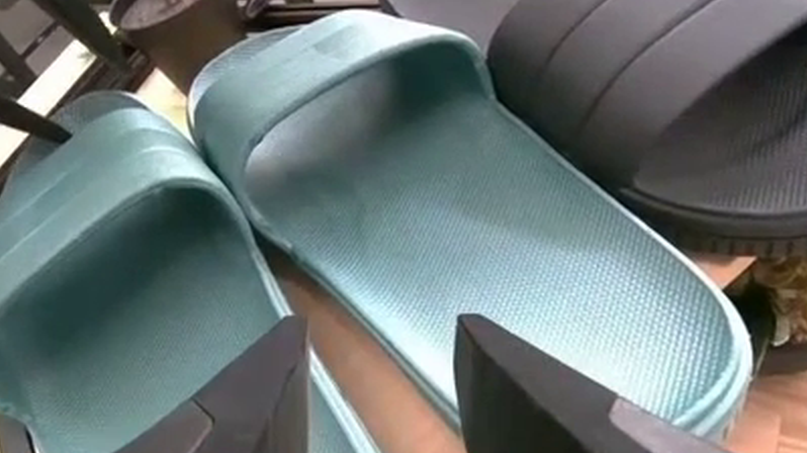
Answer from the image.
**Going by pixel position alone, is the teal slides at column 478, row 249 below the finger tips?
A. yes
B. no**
B

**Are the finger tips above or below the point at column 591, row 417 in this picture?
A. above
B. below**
A

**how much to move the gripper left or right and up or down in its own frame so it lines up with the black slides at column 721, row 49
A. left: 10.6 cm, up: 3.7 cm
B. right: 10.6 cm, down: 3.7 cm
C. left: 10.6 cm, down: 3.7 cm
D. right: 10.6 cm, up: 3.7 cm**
D

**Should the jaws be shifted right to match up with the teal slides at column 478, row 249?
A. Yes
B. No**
A

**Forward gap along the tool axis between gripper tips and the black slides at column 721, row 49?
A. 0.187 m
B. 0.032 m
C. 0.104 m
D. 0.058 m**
C

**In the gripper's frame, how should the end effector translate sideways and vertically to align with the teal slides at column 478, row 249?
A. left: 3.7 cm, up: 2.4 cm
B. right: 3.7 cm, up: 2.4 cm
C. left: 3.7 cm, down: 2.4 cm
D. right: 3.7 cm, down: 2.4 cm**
D

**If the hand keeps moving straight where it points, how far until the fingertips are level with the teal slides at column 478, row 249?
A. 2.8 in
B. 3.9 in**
B

